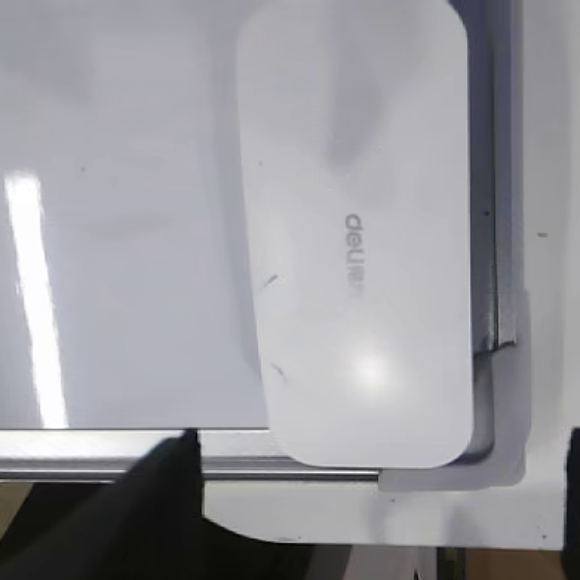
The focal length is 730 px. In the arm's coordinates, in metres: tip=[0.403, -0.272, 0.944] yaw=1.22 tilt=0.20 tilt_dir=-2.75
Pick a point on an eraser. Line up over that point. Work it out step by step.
Eraser: at (358, 223)
Spot straight below the gripper: (413, 339)
Error right in the picture ~ -0.015 m
Error up in the picture ~ 0.032 m
Picture right, in the arm's axes = (cos(yaw), sin(yaw)) = (cos(1.22), sin(1.22)) = (0.344, 0.939)
Picture up, in the arm's axes = (-sin(yaw), cos(yaw)) = (-0.939, 0.344)
Move = error right * picture right + error up * picture up = -0.015 * (0.344, 0.939) + 0.032 * (-0.939, 0.344) = (-0.035, -0.003) m
New position = tip + move = (0.403, -0.272) + (-0.035, -0.003) = (0.368, -0.275) m
Distance to move = sqrt((-0.035)**2 + (-0.003)**2) = 0.035 m
Lined up before moving (within 0.02 m)? 0.035 >= 0.02, so no
